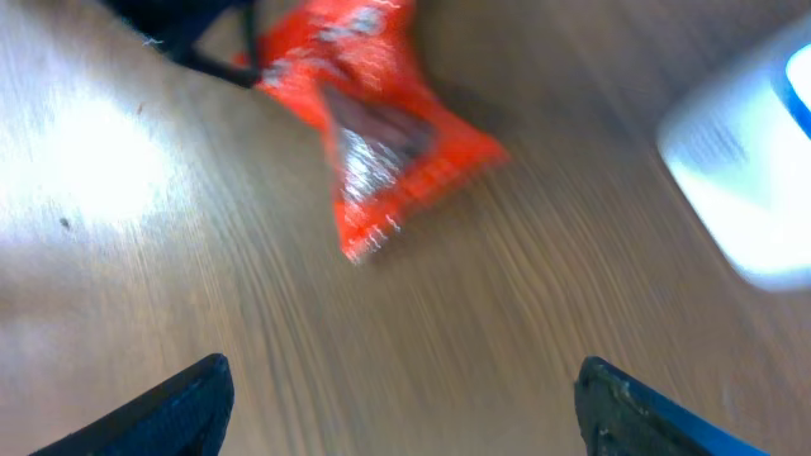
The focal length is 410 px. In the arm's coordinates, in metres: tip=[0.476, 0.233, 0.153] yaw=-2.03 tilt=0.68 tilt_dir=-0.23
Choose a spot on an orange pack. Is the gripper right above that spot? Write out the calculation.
Orange pack: pixel (342, 75)
Spot straight below the gripper: (449, 345)
Offset right in the picture ≈ -0.060 m
Offset up in the picture ≈ 0.162 m
Picture right, in the arm's axes = (cos(yaw), sin(yaw)) = (cos(-2.03), sin(-2.03)) = (-0.443, -0.896)
Picture up, in the arm's axes = (-sin(yaw), cos(yaw)) = (0.896, -0.443)
Move = offset right · picture right + offset up · picture up = -0.060 · (-0.443, -0.896) + 0.162 · (0.896, -0.443) = (0.172, -0.018) m
Target = tip + move = (0.476, 0.233) + (0.172, -0.018) = (0.648, 0.215) m
Distance to move = √(0.172² + (-0.018)²) = 0.173 m
Lined up (within 0.02 m)? 0.173 ≥ 0.02, so no
